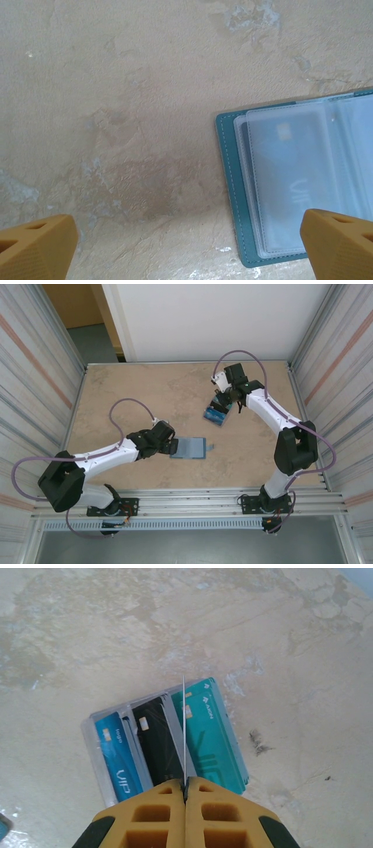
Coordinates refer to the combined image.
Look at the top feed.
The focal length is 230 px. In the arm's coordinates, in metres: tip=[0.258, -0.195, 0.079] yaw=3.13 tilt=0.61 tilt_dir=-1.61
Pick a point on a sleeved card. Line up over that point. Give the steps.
Sleeved card: at (285, 169)
Where the gripper would land: (184, 202)
Error right in the image ≈ 0.068 m
Error up in the image ≈ 0.022 m
Image right, in the arm's axes = (cos(yaw), sin(yaw)) = (cos(3.13), sin(3.13)) = (-1.000, 0.012)
Image up, in the arm's axes = (-sin(yaw), cos(yaw)) = (-0.012, -1.000)
Move = error right × image right + error up × image up = 0.068 × (-1.000, 0.012) + 0.022 × (-0.012, -1.000) = (-0.068, -0.021) m
Target = tip + move = (0.258, -0.195) + (-0.068, -0.021) = (0.190, -0.216) m
Distance to move = √((-0.068)² + (-0.021)²) = 0.071 m
Lined up already (within 0.02 m)? 0.071 ≥ 0.02, so no
